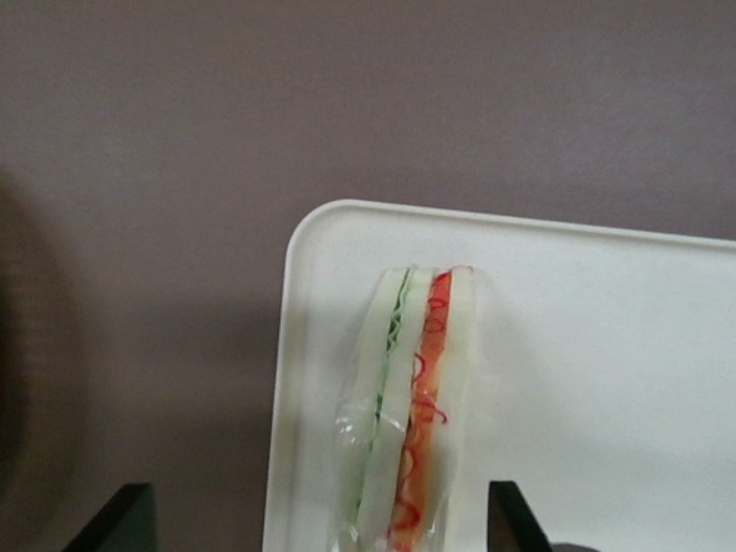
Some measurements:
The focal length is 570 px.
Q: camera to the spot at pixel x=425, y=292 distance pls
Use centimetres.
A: 30.0
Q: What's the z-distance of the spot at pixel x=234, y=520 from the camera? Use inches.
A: 13.2
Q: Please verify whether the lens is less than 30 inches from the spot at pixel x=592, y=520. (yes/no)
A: Yes.
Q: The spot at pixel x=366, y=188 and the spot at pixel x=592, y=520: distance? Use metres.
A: 0.214
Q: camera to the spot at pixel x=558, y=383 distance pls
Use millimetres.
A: 292
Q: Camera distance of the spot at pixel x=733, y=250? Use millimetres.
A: 272
